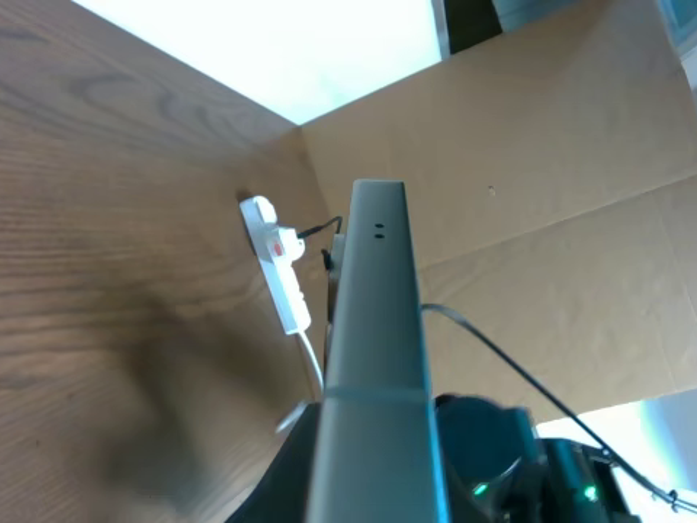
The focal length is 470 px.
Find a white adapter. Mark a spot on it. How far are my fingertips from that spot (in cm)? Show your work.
Where the fingertips would meet: pixel (361, 428), depth ≈ 9.5 cm
White adapter: pixel (279, 247), depth ≈ 66.7 cm
Ahead = object depth − fingertip depth = 66.7 − 9.5 = 57.2 cm
Right of the fingertips ≈ -12.1 cm
Down from the fingertips ≈ -5.4 cm
Total distance = √(ahead² + right² + down²) = √(57.2² + (-12.1)² + (-5.4)²) = 58.7 cm
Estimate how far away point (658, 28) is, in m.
0.89
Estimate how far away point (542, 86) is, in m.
0.95
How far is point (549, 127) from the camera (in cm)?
95.8
